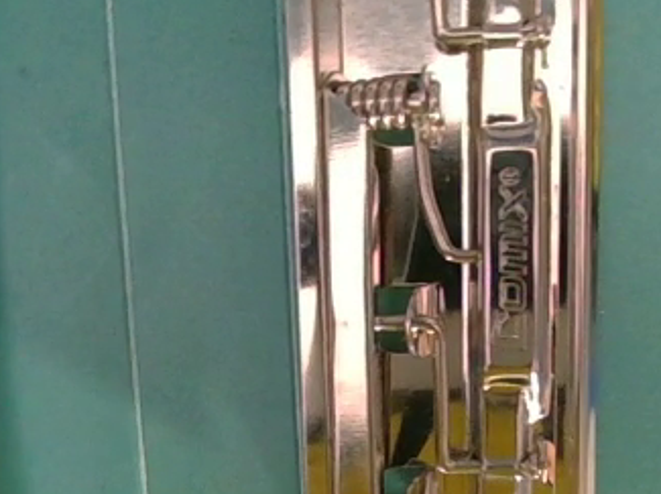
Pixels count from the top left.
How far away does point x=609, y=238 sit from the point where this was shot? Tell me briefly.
9.2 cm.
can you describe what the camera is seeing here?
it's a close-up of a shiny metal mechanism with a coiled spring and bent wire parts, running up and down the picture. there's raised lettering on the metal, and a teal green surface shows on both sides. a thin pale line runs down the left part of that surface.
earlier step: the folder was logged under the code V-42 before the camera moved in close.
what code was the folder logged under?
it was logged under V-42.
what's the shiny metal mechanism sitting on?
a teal green surface
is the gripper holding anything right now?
no gripper in view, so can't tell
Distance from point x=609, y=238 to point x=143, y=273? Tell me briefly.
Just about 5.5 cm.
